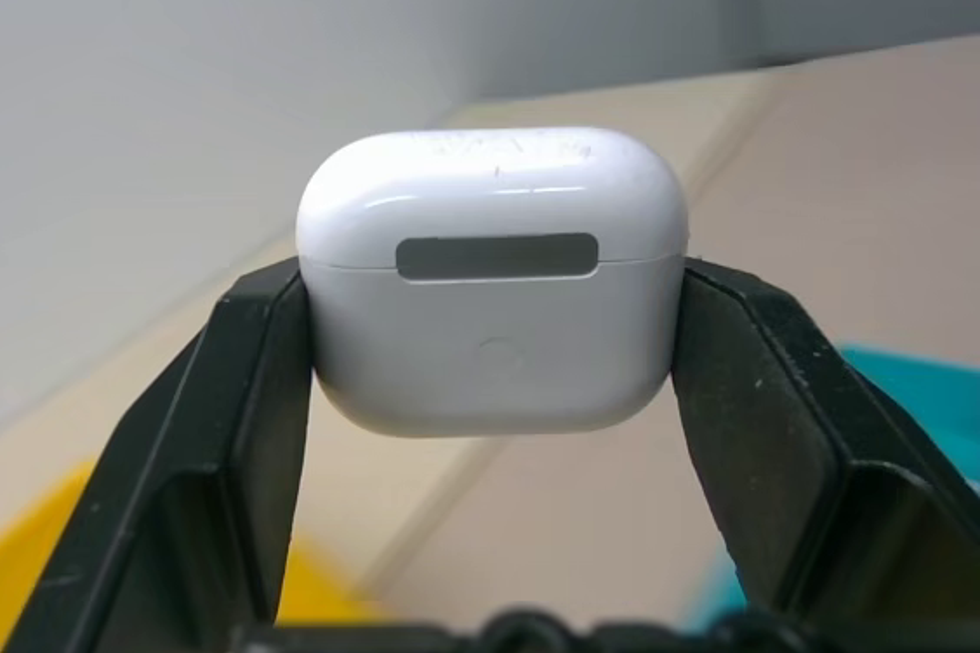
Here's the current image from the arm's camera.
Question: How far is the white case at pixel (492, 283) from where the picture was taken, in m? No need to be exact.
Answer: 0.08 meters

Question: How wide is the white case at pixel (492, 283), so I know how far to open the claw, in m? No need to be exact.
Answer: 0.05 meters

